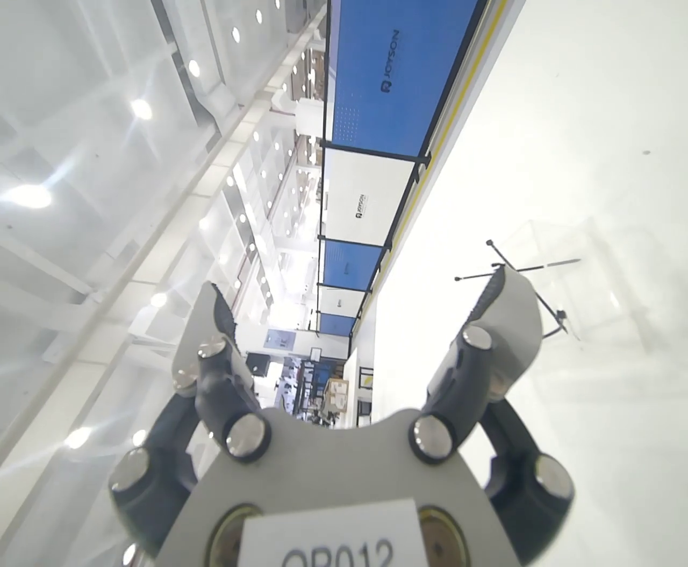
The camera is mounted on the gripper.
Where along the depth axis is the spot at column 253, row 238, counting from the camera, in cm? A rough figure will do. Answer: Somewhere near 598 centimetres.
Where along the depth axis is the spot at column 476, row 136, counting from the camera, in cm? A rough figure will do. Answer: Somewhere near 34 centimetres.
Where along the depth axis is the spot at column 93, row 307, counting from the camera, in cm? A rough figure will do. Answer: Somewhere near 364 centimetres.
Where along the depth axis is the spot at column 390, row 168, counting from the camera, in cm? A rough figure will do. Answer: Somewhere near 253 centimetres.
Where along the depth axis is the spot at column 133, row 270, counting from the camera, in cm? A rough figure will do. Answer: Somewhere near 399 centimetres.
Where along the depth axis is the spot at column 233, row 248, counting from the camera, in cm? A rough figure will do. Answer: Somewhere near 589 centimetres.
